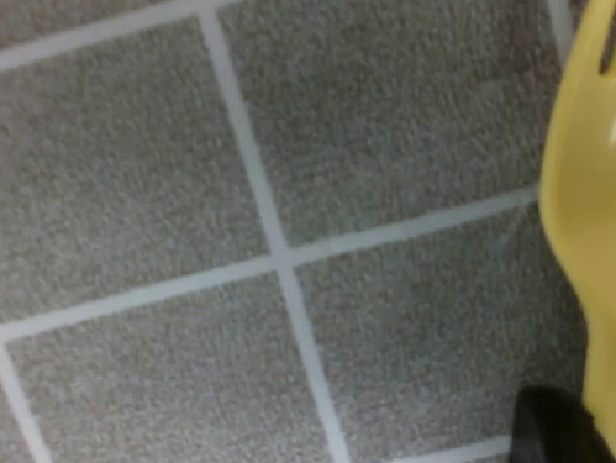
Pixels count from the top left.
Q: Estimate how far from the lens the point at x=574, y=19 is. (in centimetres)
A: 11.7
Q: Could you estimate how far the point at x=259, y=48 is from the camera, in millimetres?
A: 121
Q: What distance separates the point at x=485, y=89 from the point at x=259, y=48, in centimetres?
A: 3.7
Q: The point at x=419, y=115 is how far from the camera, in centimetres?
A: 12.1
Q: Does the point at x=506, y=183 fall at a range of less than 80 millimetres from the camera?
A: No
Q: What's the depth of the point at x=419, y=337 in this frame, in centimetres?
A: 12.8
